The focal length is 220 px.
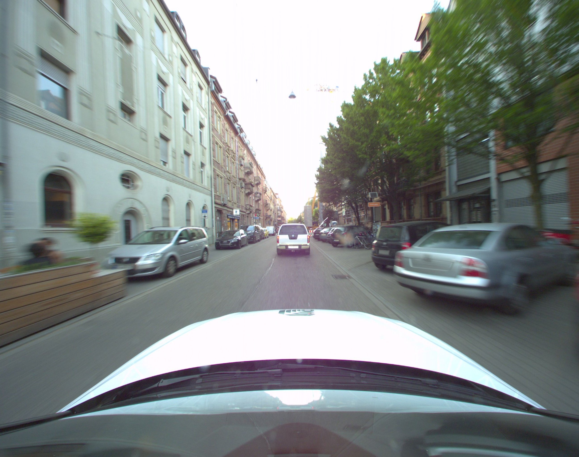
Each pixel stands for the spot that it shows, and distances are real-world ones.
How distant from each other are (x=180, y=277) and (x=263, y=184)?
54333 millimetres

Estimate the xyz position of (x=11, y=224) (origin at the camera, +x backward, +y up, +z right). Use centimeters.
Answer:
(-602, 7, -785)

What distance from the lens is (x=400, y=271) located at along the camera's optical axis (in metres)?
4.17

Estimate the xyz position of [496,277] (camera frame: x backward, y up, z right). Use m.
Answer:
(-3.32, -0.75, 3.11)

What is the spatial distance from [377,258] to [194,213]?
15128mm

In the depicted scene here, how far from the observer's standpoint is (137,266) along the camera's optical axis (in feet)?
20.3

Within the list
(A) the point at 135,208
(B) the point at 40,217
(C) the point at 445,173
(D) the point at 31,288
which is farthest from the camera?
(C) the point at 445,173

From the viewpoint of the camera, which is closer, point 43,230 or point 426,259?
point 426,259

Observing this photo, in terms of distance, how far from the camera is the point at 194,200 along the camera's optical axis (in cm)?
1750

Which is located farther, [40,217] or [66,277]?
[40,217]

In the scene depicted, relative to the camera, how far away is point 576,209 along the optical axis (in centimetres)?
920

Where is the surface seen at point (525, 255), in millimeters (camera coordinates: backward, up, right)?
(-3724, -478, 3993)

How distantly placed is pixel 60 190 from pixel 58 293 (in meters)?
6.57

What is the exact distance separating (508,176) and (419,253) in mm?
13178

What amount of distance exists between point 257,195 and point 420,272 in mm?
43849

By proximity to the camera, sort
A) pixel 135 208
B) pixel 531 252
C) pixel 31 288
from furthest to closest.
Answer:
pixel 135 208 > pixel 531 252 > pixel 31 288

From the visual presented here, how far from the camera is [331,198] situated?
22.9 m

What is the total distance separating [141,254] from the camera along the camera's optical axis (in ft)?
20.5

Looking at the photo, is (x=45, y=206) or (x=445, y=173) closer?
(x=45, y=206)

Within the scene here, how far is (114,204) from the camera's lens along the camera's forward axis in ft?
31.9

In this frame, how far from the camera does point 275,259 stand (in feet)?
34.3

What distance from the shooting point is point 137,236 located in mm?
7582

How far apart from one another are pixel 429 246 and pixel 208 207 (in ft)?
64.1
